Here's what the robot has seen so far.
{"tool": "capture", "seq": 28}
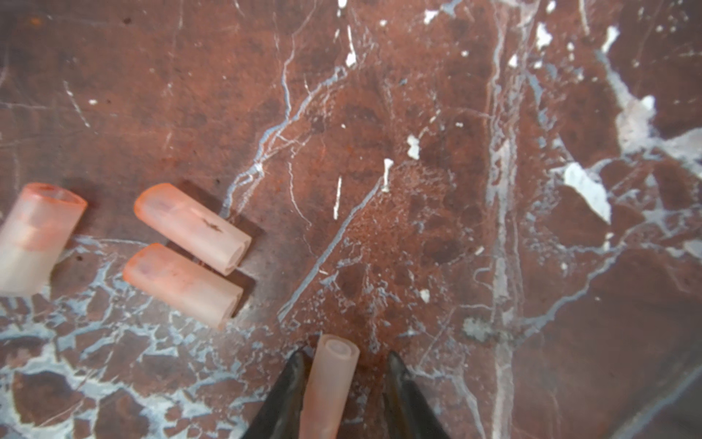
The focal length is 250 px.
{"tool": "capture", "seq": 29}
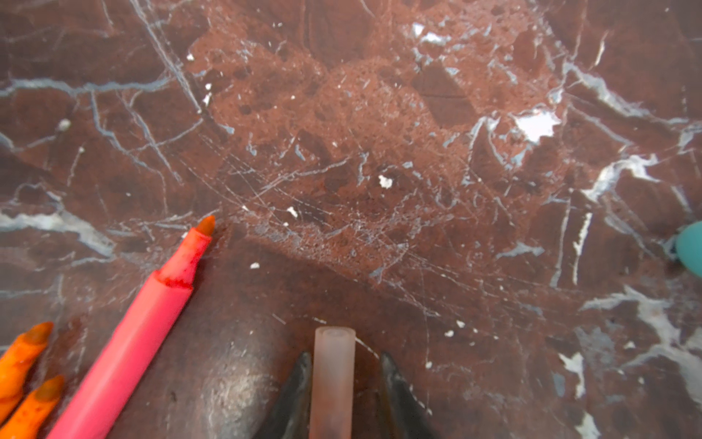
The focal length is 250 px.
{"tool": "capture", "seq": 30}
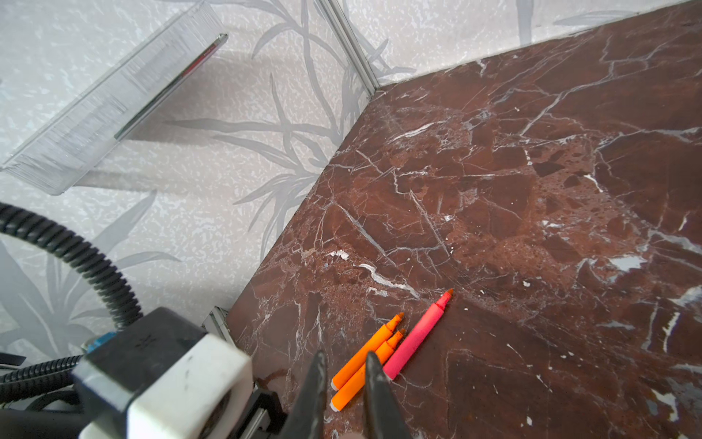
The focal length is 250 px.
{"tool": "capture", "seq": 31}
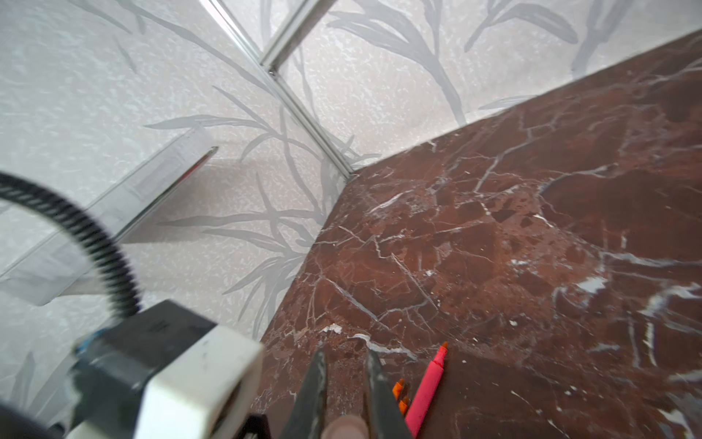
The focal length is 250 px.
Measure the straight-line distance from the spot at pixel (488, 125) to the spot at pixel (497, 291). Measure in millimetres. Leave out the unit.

351

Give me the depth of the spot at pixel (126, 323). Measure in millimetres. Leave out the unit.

81

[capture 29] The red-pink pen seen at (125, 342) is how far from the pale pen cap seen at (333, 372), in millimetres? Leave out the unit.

72

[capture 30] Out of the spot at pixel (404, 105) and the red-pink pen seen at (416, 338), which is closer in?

red-pink pen seen at (416, 338)

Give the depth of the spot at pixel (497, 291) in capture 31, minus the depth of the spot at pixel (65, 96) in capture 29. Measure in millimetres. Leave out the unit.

187

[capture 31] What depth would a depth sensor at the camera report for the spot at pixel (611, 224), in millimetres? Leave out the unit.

259

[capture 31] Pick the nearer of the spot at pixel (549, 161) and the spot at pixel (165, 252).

spot at pixel (549, 161)

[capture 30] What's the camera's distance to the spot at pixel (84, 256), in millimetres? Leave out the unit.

96

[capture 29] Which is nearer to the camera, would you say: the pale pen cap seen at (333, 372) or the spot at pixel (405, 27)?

pale pen cap seen at (333, 372)

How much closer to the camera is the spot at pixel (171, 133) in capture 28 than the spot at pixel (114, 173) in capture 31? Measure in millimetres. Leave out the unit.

386

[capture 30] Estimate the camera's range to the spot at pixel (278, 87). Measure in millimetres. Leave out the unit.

604

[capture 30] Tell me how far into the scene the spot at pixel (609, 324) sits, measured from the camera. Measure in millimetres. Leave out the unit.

209

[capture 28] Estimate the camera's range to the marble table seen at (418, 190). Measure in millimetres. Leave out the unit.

99

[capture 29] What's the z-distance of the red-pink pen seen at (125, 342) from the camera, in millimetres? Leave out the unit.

84

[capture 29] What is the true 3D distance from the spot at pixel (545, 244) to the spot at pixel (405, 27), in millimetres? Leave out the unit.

115

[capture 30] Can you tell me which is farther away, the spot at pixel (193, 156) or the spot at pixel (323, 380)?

spot at pixel (193, 156)

